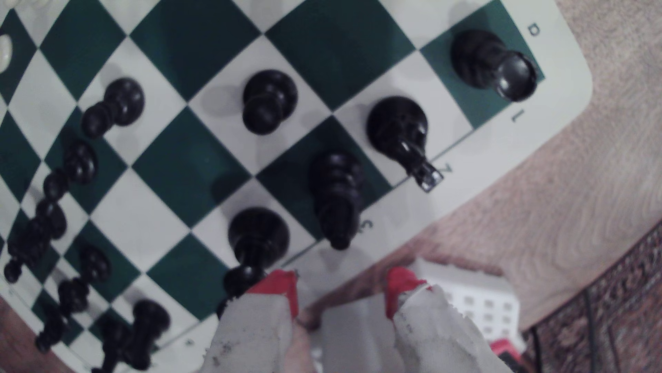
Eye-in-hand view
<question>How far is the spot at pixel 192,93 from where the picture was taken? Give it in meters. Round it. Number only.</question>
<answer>0.14</answer>
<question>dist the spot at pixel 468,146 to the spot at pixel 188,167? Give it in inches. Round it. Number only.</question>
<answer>4</answer>
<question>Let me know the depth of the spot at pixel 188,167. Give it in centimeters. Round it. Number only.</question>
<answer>15</answer>
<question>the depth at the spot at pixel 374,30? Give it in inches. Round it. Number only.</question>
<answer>5</answer>
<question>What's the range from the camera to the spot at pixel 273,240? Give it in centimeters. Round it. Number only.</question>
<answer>15</answer>
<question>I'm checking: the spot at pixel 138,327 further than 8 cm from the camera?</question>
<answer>yep</answer>
